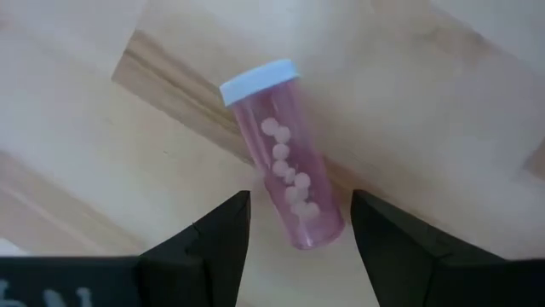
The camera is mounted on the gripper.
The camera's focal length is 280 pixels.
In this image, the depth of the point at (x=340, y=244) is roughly 12 cm.
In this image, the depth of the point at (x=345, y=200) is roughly 11 cm.
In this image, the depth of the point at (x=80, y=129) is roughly 12 cm.
